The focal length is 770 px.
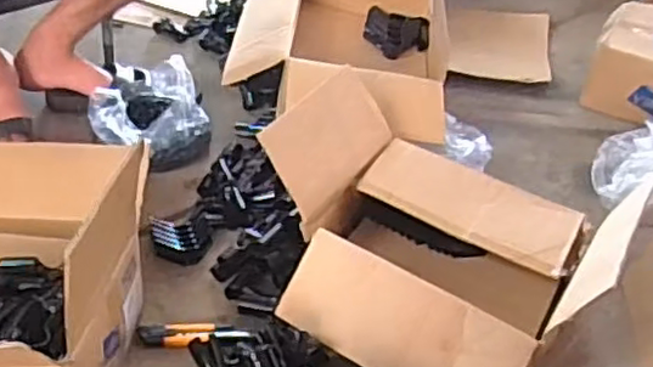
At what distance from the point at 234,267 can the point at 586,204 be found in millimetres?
655

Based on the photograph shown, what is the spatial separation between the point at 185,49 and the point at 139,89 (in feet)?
0.90

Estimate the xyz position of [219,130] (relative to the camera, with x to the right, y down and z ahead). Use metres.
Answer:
(-0.202, -0.099, 1.455)

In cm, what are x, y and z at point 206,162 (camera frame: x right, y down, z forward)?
(-21.2, -3.7, 135.7)

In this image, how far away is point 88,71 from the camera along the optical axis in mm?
1430

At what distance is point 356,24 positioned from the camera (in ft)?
5.34

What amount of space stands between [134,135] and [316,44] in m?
0.46

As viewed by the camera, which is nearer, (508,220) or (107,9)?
(508,220)

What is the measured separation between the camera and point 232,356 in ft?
3.25

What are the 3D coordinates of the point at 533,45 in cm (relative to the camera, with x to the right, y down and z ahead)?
(47.2, -31.5, 178.9)

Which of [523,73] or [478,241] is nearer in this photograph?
[478,241]

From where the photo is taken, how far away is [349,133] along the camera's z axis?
3.702ft

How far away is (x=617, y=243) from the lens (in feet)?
3.15

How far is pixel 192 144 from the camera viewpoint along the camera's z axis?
1.33 metres

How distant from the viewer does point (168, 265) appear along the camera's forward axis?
1.15 meters

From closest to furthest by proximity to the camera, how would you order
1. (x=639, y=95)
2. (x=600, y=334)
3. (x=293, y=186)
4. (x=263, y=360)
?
(x=263, y=360)
(x=293, y=186)
(x=600, y=334)
(x=639, y=95)

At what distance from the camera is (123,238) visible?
966 millimetres

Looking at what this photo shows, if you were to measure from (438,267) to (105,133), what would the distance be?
1.988 ft

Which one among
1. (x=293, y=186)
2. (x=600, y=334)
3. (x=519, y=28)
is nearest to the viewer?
(x=293, y=186)

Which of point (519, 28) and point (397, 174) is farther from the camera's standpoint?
point (519, 28)

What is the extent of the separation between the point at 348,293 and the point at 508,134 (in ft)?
2.10

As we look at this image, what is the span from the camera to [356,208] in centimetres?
116.9

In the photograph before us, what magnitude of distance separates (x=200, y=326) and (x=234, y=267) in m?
0.11
